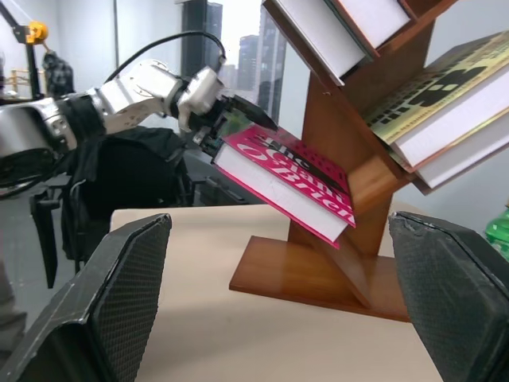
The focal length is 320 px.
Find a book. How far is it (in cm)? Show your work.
Position in the image: (271, 163)
Edges: (229, 135), (354, 218)
Size in pixels = sqrt((354 - 229)^2 + (218 - 135)^2) = 150 px
Physical size ≈ 16.3 cm
Distance from the camera = focal length * physical size / size in pixels = 320 * 16.3 / 150 = 34.8 cm
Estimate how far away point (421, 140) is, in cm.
27.8
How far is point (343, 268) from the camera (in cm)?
40.0
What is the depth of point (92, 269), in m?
0.07
